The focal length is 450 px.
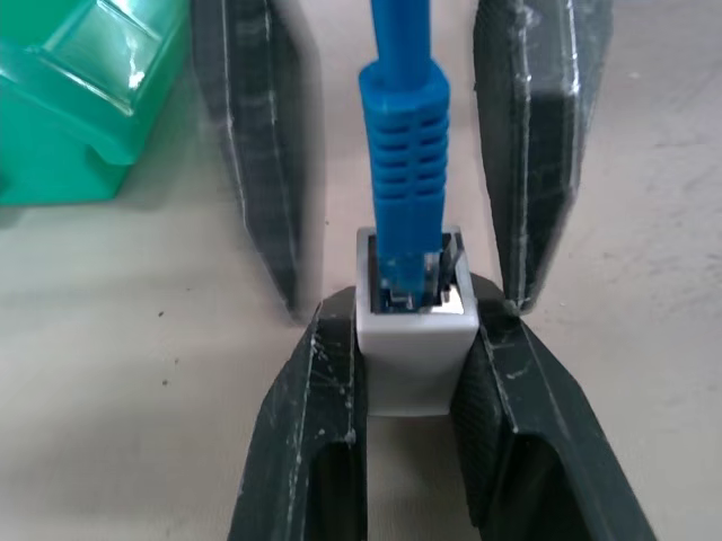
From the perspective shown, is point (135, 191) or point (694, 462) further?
point (135, 191)

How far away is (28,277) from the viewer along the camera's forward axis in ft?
0.394

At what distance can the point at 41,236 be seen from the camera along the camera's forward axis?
129 millimetres

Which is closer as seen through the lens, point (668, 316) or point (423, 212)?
point (423, 212)

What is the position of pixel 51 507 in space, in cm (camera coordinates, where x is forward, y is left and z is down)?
(8.5, 6.0, 4.6)

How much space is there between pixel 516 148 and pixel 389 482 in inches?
2.33

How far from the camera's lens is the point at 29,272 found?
0.121 meters

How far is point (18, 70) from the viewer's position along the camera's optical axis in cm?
9.8

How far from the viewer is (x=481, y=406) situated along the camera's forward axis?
66 millimetres

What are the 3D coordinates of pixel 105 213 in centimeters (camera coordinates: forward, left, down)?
(13.0, 7.5, -1.7)

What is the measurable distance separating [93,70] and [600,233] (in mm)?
135

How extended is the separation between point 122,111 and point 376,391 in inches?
3.94

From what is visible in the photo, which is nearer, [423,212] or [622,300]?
[423,212]

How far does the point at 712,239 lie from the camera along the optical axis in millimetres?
100

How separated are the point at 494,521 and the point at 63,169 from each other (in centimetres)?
13.6

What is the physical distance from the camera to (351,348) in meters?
0.070

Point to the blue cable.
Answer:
(403, 159)

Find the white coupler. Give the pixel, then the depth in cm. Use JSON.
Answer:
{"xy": [413, 327], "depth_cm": 6.9}

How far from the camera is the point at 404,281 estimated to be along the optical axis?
67 mm
